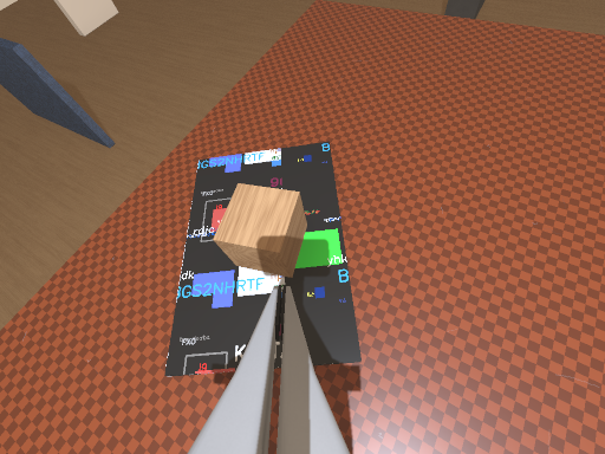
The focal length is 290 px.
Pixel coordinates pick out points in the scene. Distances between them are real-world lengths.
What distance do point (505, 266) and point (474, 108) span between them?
0.217 metres

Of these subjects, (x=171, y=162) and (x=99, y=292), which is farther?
(x=171, y=162)

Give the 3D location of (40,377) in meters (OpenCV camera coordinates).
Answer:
(-0.250, 0.144, 0.274)

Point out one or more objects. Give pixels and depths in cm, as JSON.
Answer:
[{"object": "cube", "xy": [262, 228], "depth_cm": 23.7}, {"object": "book", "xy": [241, 293], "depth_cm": 27.5}]

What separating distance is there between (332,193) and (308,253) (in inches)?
3.00

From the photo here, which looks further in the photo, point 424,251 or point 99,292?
point 99,292

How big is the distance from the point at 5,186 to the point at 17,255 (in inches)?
22.13

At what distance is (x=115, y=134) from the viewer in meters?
1.755

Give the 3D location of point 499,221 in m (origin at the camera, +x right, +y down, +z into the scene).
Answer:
(0.199, -0.005, 0.290)

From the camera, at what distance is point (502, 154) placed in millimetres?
328

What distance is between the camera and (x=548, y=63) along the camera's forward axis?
391 mm

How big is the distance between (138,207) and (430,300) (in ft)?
1.151

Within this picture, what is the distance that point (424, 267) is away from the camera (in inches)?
10.89

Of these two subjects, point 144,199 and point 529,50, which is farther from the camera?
point 529,50

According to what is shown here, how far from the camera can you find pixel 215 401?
0.802 feet

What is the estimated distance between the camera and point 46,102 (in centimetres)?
158.1

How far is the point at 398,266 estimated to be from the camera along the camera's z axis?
0.921ft

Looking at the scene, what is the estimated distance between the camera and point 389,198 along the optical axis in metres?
0.320
